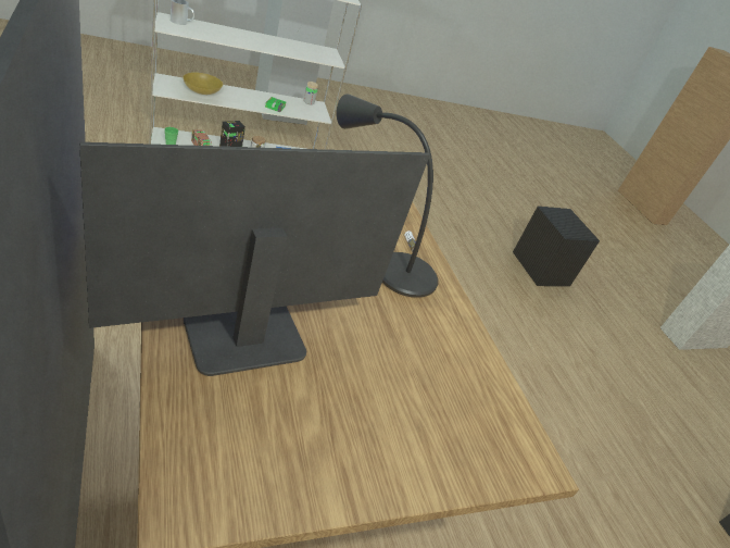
the surface at (136, 340) distance from viewpoint:
1.90 meters
measured distance the monitor at (237, 239) to the surface at (196, 295):
0.14 meters
closest between the monitor at (237, 239) and the surface at (352, 304):
the monitor at (237, 239)
measured depth of the surface at (196, 295):
1.00 meters
the surface at (591, 338) observed depth:
2.61 meters
the surface at (340, 321) distance from viewpoint:
1.24 meters
